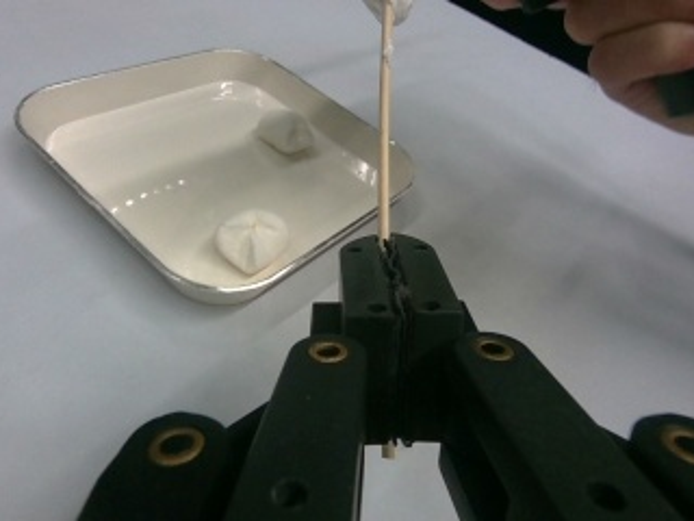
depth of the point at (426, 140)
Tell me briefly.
Approximately 31.2 centimetres.
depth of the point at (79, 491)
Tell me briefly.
Approximately 13.3 centimetres.
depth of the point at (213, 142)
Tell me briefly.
Approximately 25.1 centimetres.
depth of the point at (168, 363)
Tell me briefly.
Approximately 16.5 centimetres.
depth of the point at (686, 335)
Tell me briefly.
Approximately 25.0 centimetres.
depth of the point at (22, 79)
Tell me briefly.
Approximately 24.8 centimetres.
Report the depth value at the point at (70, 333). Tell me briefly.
I'd say 16.3 centimetres.
